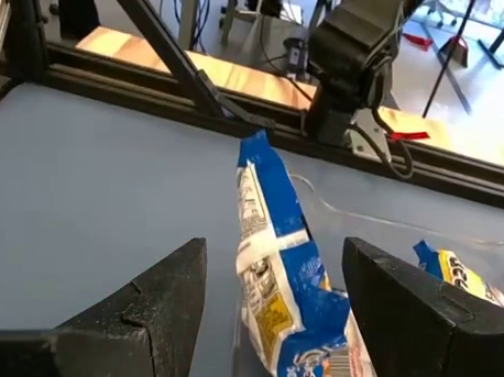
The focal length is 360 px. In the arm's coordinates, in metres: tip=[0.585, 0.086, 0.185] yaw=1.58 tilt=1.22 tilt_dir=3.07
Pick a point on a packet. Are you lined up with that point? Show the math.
Packet: at (294, 309)
Spot straight below the gripper: (256, 321)
Error right in the image ≈ 0.011 m
Error up in the image ≈ 0.000 m
Image right, in the arm's axes = (cos(yaw), sin(yaw)) = (cos(1.58), sin(1.58)) = (-0.009, 1.000)
Image up, in the arm's axes = (-sin(yaw), cos(yaw)) = (-1.000, -0.009)
Move = error right · image right + error up · image up = 0.011 · (-0.009, 1.000) + 0.000 · (-1.000, -0.009) = (0.000, 0.011) m
Target = tip + move = (0.585, 0.086) + (0.000, 0.011) = (0.585, 0.097) m
Length of the move = √(0.000² + 0.011²) = 0.011 m
Lined up (within 0.02 m)? 0.011 < 0.02, so yes
